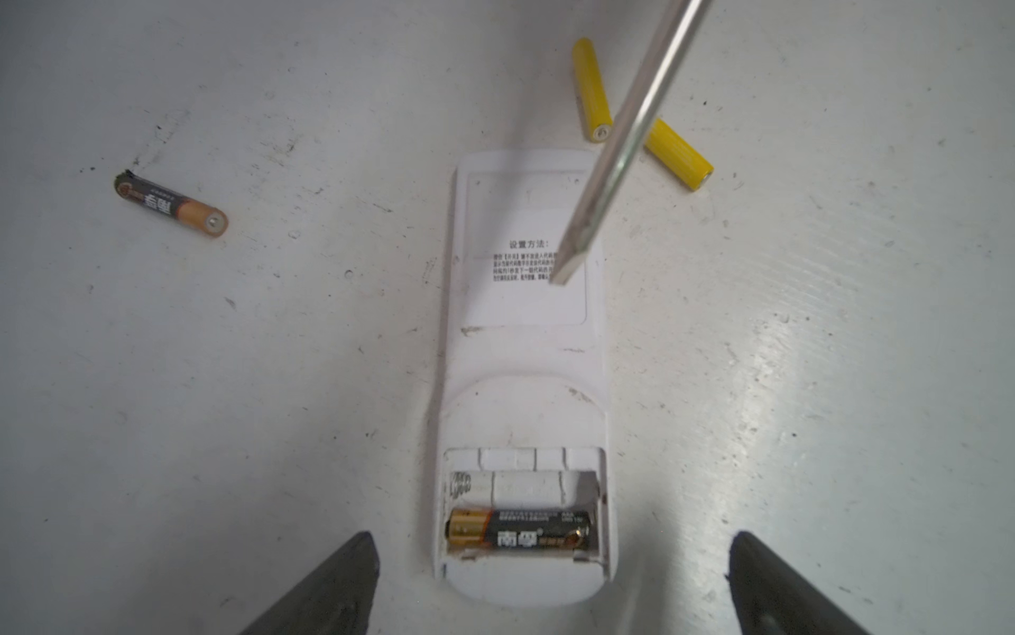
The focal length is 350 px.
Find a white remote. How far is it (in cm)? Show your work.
Position in the image: (527, 357)
Endpoints: (443, 378), (608, 378)
Span in pixels = 608 − 443 = 165 px
Physical span ≈ 5.7 cm
Depth = focal length × physical span / span in pixels = 350 × 5.7 / 165 = 12.1 cm
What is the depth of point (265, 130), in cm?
15.8
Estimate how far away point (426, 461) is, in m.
0.124
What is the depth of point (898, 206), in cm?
14.3
